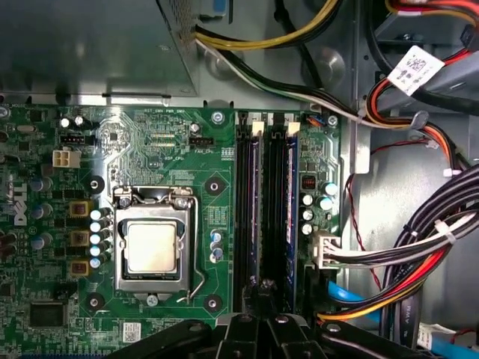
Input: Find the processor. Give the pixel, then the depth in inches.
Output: 151,247, 7.2 inches
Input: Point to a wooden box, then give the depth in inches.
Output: I can't spot any wooden box.
